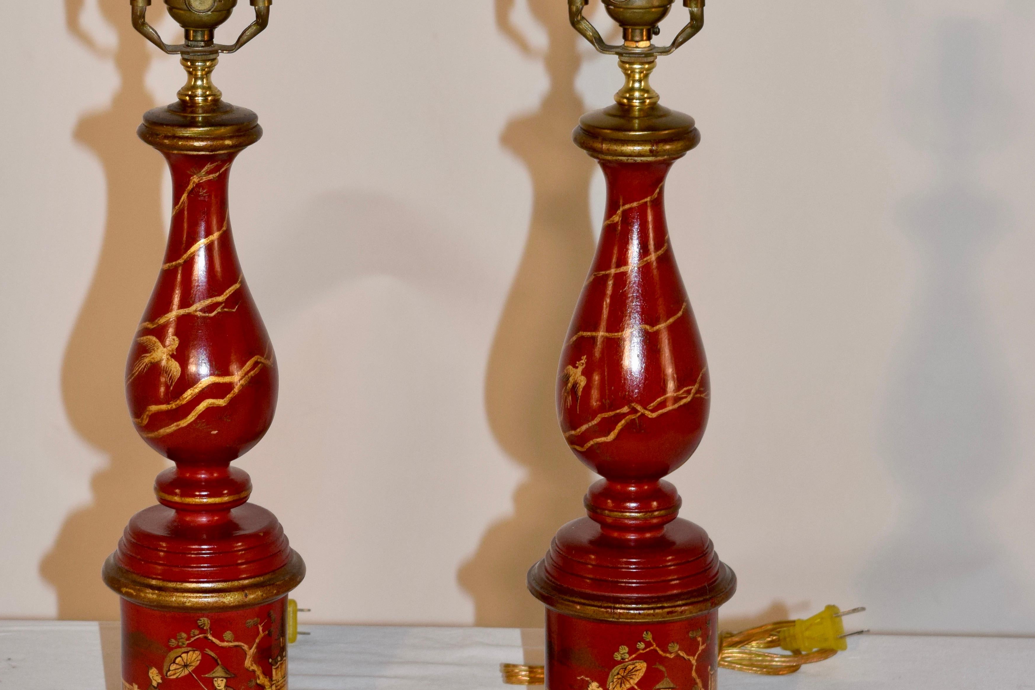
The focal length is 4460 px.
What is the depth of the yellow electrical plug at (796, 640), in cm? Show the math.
Edge pixels: (718, 663), (846, 631)
Physical span ≈ 6.5 cm
Apparent span = sqrt((846 - 718)^2 + (663 - 631)^2) = 132 px
Distance = focal length * physical span / apparent span = 4460 * 6.5 / 132 = 219.6 cm
